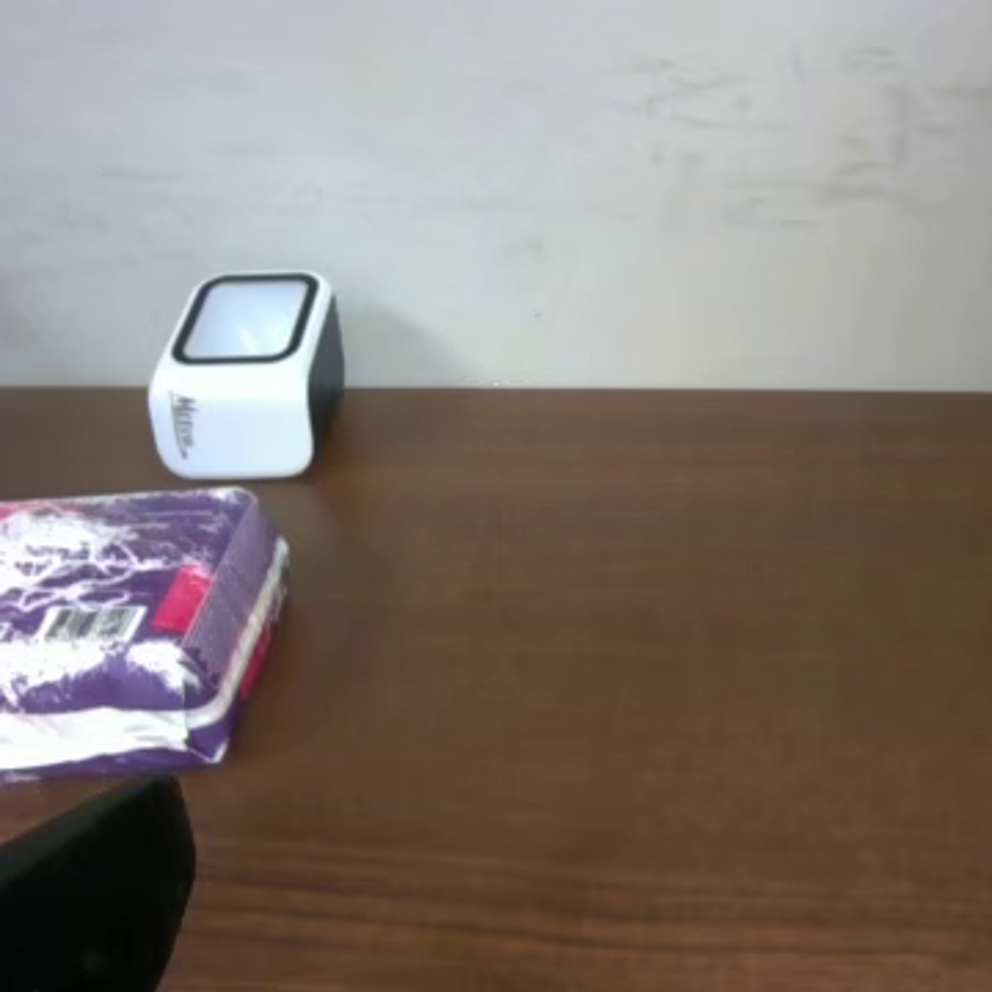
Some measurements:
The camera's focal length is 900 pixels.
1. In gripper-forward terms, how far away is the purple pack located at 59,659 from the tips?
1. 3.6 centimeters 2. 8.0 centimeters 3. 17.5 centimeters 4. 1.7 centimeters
3.
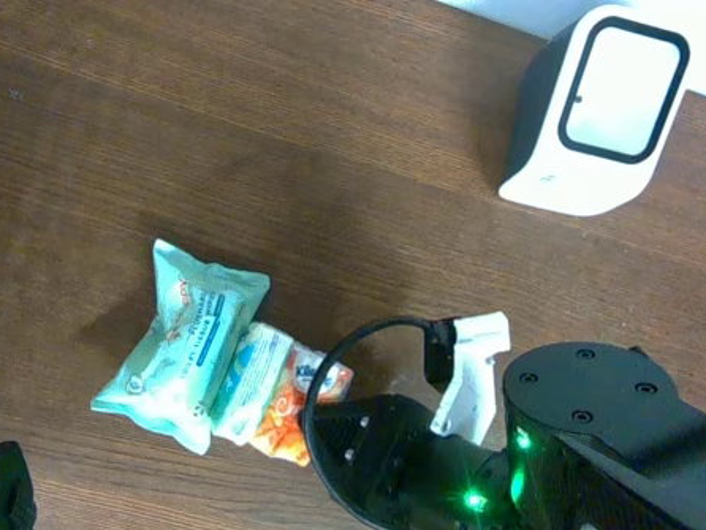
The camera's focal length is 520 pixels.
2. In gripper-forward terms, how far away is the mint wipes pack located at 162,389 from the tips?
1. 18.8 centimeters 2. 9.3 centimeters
1.
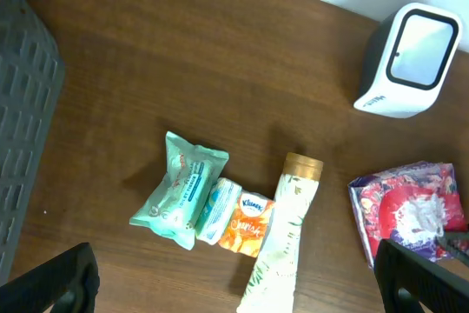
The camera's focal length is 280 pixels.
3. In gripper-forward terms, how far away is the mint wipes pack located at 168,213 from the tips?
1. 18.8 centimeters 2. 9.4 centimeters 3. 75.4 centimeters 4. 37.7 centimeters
1.
